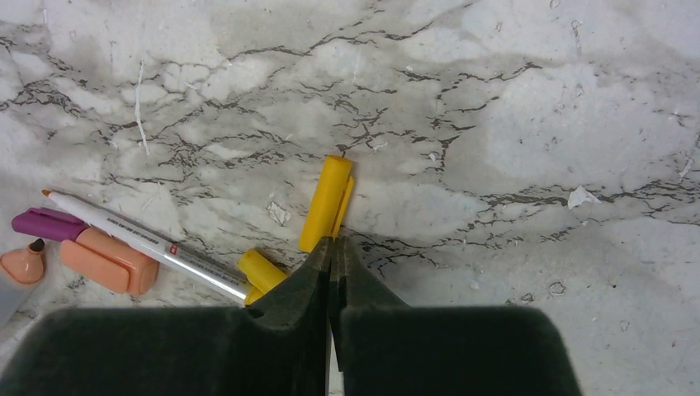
1. Estimate the distance from the camera to the point at (x=574, y=318). Answer in centimeters. Reply in plain English.
That's 14.3 centimetres.
2. distance camera the point at (x=578, y=307)
Answer in centimeters. Reply in plain English.
I'd estimate 14.1 centimetres.
3. whats closer to the camera the point at (x=470, y=320) or the point at (x=478, y=120)
Reply in plain English.
The point at (x=470, y=320), by the look of it.
4. Estimate depth: the point at (x=145, y=279). Answer in centimeters. Reply in plain English.
17.8 centimetres from the camera.
5. Find the distance between the point at (x=208, y=302) and the point at (x=574, y=318). Answer in centimeters. Reply in plain English.
Approximately 16.9 centimetres.
6. Tell me the distance from the viewpoint to the point at (x=208, y=302). Answer in centimeters. Reply in plain English.
Maybe 18.4 centimetres.
